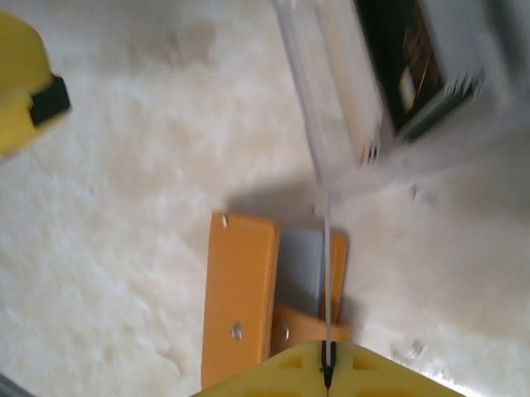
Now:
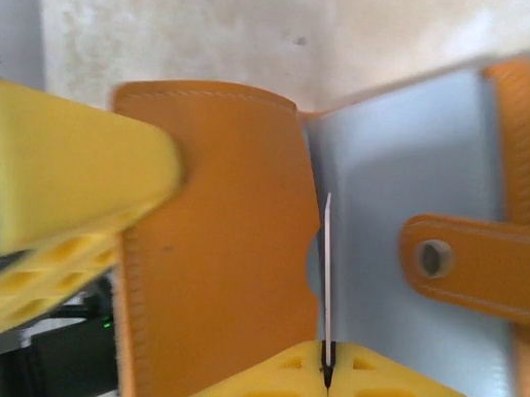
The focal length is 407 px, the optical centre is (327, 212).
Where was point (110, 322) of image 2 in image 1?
out of view
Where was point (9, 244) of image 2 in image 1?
out of view
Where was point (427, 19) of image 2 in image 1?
[145, 191]
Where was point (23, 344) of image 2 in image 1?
out of view
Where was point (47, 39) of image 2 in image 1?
out of view
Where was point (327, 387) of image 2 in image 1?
on the gripper
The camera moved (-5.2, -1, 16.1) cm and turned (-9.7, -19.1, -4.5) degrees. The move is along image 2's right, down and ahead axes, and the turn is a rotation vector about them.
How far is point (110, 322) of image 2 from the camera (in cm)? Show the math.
In image 1: out of view, so can't triangulate
Depth by eye ≈ 33.5 cm
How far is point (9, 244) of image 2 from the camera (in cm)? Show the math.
In image 1: out of view, so can't triangulate
Depth by eye ≈ 7.0 cm
